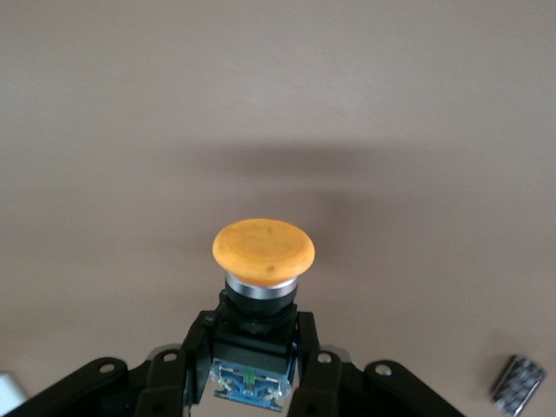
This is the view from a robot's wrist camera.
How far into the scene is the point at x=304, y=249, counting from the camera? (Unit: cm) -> approx. 12.6 cm
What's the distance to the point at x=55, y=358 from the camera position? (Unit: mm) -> approx. 431 mm
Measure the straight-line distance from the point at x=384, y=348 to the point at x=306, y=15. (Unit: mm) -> approx. 368 mm
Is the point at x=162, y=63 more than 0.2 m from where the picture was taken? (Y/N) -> Y
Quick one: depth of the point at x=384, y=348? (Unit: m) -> approx. 0.394 m
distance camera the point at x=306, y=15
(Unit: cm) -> approx. 31.0 cm
